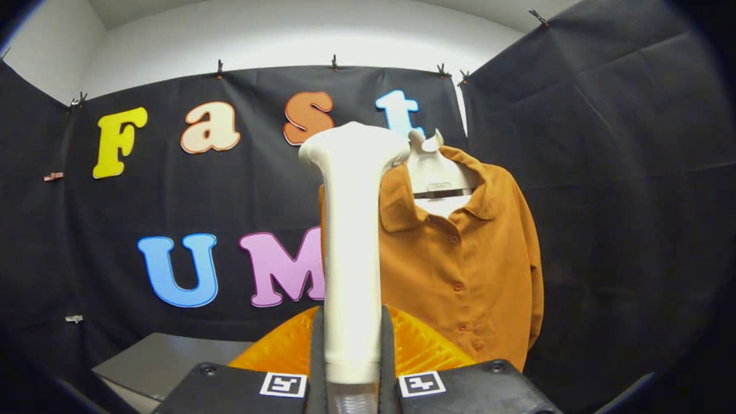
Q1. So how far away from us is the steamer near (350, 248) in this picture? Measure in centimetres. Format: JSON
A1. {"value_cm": 13.4}

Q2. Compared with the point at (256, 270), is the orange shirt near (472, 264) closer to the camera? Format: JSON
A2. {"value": true}

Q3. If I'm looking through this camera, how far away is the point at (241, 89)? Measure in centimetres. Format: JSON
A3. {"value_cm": 89.3}

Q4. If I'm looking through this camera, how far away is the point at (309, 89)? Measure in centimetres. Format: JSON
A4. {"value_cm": 98.8}

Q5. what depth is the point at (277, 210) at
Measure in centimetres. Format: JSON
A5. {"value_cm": 89.4}

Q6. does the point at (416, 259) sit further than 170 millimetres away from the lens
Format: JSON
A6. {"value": true}

